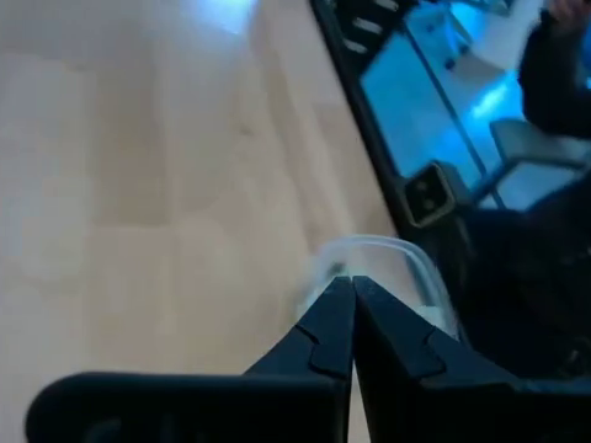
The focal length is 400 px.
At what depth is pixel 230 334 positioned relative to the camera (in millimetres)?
231

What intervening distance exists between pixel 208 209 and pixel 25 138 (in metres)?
0.114

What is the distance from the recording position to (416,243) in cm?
33.8

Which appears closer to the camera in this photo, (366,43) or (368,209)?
(368,209)

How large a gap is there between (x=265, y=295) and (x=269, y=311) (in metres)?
0.011

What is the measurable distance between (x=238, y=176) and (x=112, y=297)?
0.407 feet

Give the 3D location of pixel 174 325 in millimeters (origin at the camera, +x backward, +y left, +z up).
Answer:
(-219, 67, -57)

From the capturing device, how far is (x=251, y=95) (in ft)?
1.154

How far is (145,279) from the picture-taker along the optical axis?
225mm

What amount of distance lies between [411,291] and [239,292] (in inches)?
4.24

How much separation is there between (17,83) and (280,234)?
19.4 cm

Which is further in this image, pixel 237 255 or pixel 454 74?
pixel 454 74

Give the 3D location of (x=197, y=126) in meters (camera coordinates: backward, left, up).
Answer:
(-0.303, 0.074, 0.072)

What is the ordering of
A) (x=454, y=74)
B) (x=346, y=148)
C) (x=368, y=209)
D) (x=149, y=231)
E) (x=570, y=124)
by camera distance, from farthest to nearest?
(x=454, y=74), (x=570, y=124), (x=346, y=148), (x=368, y=209), (x=149, y=231)

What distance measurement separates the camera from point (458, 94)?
84.21 inches

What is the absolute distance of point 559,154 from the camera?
2.247ft

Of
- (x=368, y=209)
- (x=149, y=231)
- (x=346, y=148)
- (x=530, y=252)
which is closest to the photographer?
(x=149, y=231)

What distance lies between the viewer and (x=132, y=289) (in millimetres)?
219

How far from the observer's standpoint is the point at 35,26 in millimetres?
283

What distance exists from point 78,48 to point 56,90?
0.048 meters

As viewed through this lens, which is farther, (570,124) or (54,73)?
(570,124)

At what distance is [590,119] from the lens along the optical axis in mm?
594

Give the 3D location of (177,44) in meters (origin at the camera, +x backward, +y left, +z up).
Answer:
(-0.341, 0.100, 0.151)
